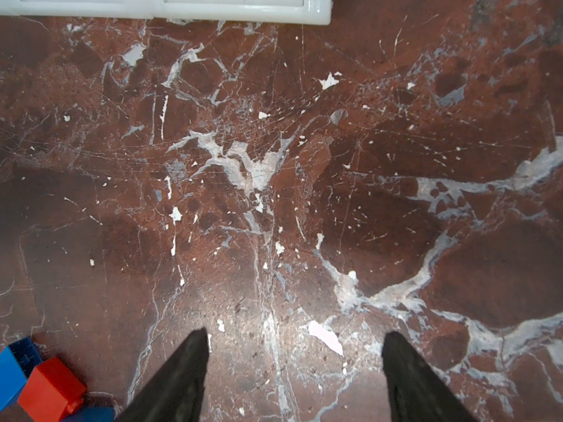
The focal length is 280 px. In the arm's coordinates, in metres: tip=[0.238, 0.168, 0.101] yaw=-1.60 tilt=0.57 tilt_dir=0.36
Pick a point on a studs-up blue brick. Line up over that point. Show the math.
Studs-up blue brick: at (3, 379)
Spot straight below the gripper: (322, 272)
Gap right in the image ≈ -0.250 m
Gap up in the image ≈ -0.086 m
Image right, in the arm's axes = (cos(yaw), sin(yaw)) = (cos(-1.60), sin(-1.60)) = (-0.029, -1.000)
Image up, in the arm's axes = (-sin(yaw), cos(yaw)) = (1.000, -0.029)
Move = gap right · image right + gap up · image up = -0.250 · (-0.029, -1.000) + (-0.086) · (1.000, -0.029) = (-0.079, 0.252) m
Goal = tip + move = (0.238, 0.168) + (-0.079, 0.252) = (0.159, 0.420) m
Distance to move = √((-0.079)² + 0.252²) = 0.264 m
Already lined up (within 0.02 m)? 0.264 ≥ 0.02, so no
